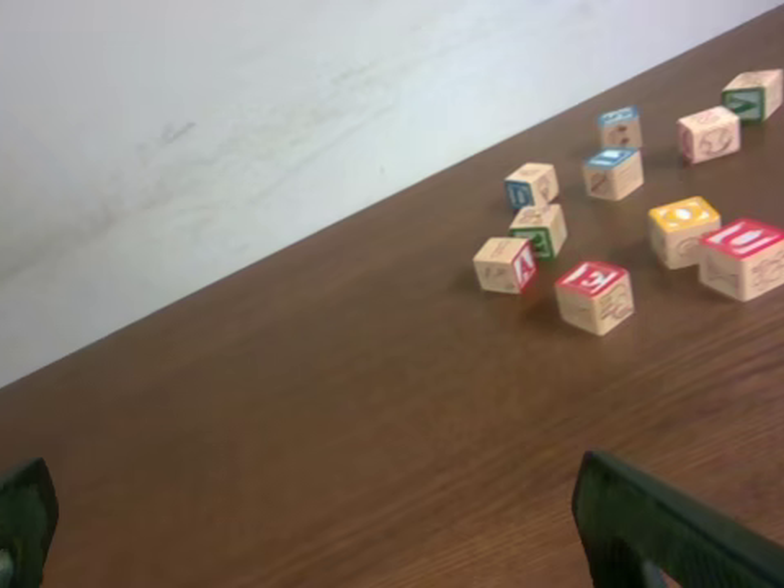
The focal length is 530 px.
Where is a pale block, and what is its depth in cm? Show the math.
Position in the image: (685, 219)
Edges: (677, 203), (695, 264)
Size in pixels = √((695 - 677)² + (264 - 203)²) = 64 px
Physical size ≈ 4.1 cm
Depth = focal length × physical size / size in pixels = 530 × 4.1 / 64 = 34.0 cm
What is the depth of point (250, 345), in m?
0.49
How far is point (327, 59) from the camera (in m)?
0.55
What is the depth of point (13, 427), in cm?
55.8
